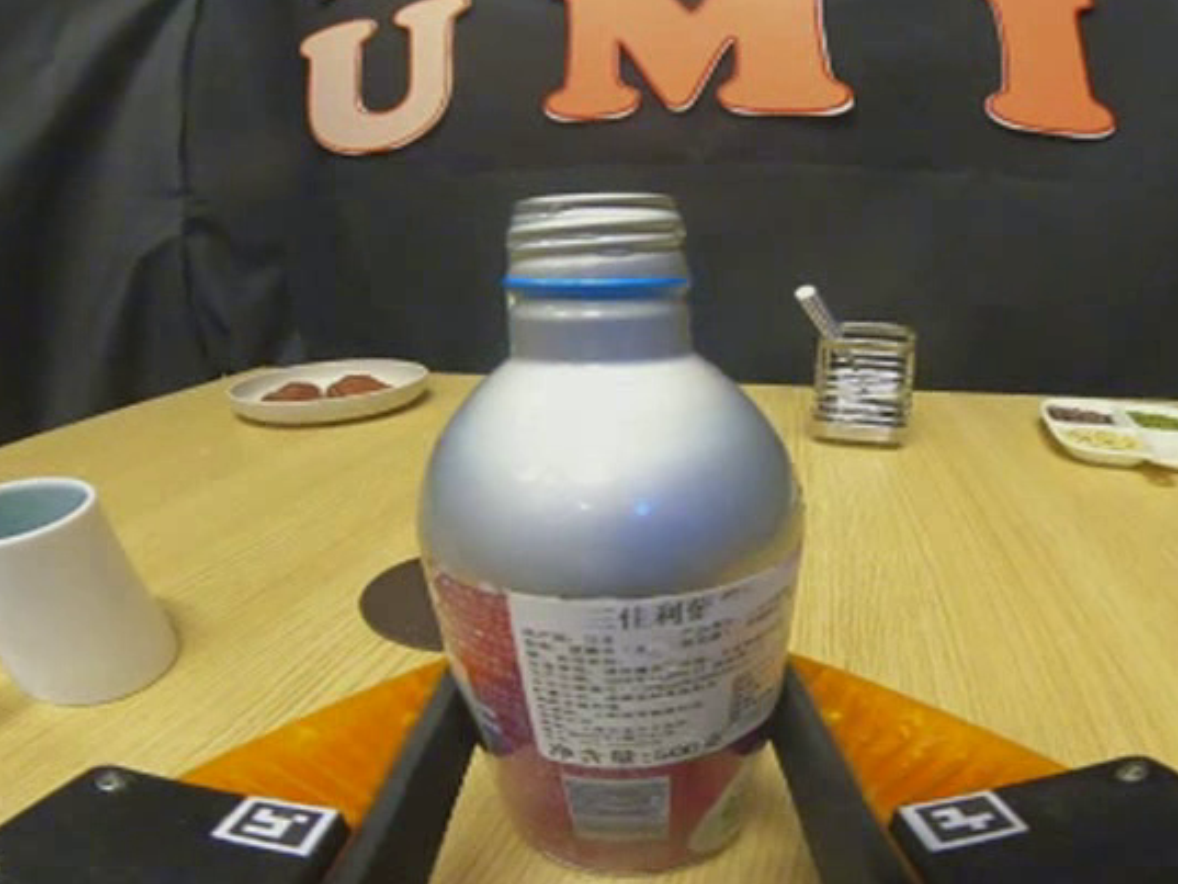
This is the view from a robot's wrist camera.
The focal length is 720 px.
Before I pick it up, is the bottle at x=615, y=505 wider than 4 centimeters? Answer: yes
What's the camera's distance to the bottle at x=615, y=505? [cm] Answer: about 9.9 centimeters
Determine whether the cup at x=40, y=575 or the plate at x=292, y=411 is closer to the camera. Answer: the cup
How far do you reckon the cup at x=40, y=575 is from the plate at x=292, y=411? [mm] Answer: about 465 millimeters
